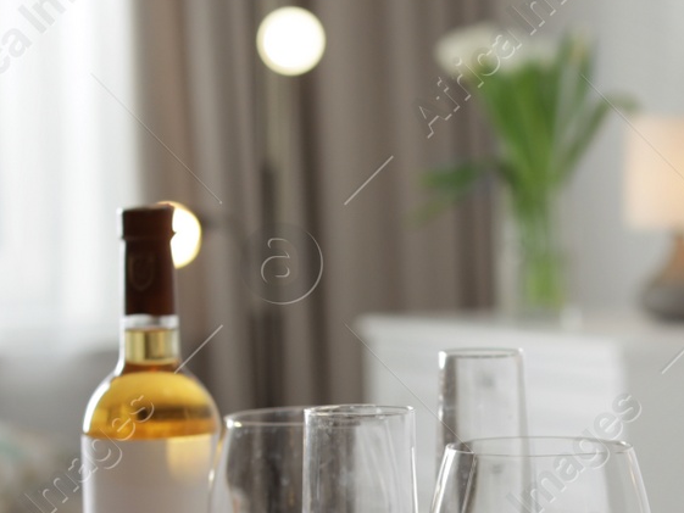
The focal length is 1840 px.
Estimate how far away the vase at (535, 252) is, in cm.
355.9
